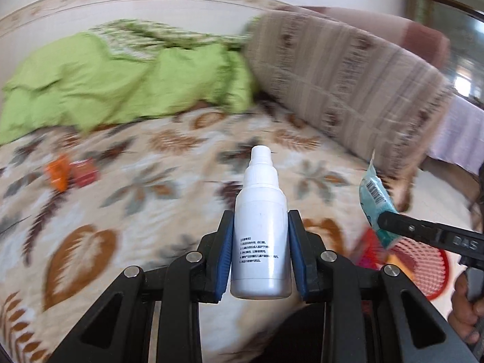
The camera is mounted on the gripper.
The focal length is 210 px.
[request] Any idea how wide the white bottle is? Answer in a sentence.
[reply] The real-world width of the white bottle is close to 0.029 metres.
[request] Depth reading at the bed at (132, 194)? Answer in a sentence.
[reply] Relative to the camera, the bed sits at a depth of 0.333 metres.
